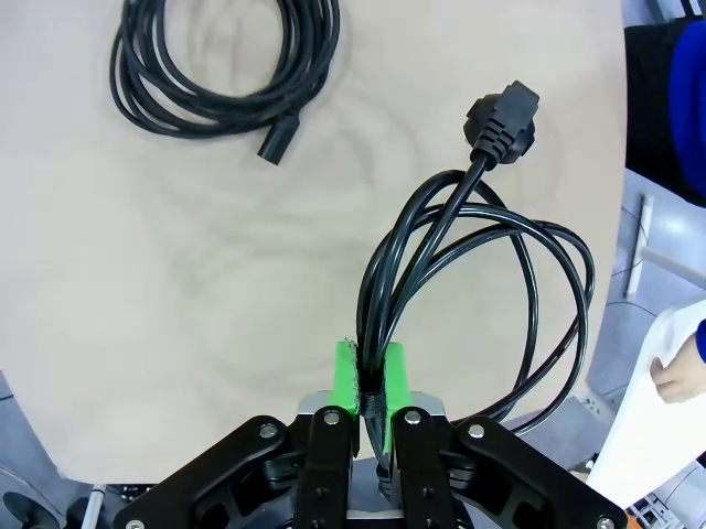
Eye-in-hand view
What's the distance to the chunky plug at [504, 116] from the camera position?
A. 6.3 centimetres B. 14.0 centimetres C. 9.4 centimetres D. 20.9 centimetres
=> B.
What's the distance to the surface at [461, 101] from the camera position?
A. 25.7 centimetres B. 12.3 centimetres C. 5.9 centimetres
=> A.
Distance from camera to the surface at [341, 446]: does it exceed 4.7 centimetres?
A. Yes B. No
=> A.
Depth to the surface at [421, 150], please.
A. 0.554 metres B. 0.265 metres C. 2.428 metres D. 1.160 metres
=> B.
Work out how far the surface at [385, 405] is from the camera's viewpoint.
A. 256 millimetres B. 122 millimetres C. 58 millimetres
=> B.
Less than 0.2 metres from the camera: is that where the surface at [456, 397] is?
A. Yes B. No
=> B.
